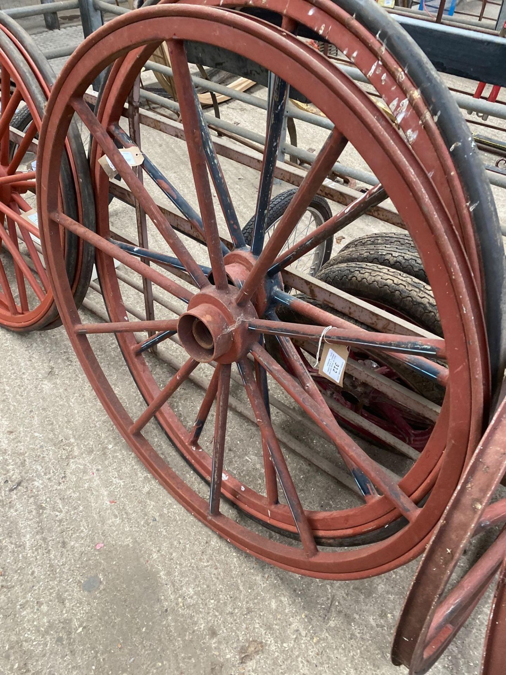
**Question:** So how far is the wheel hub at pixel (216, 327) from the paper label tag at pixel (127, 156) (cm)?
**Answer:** Approximately 49.0 cm.

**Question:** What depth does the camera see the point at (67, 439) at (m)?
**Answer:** Estimated at 2.052 m.

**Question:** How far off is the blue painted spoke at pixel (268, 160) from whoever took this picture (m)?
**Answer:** Its depth is about 1.340 m.

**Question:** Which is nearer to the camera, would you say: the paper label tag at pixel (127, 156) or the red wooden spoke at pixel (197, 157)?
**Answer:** The red wooden spoke.

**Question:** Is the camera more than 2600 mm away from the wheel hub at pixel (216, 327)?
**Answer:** no

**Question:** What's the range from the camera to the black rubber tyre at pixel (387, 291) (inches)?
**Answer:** That's 62.6 in.

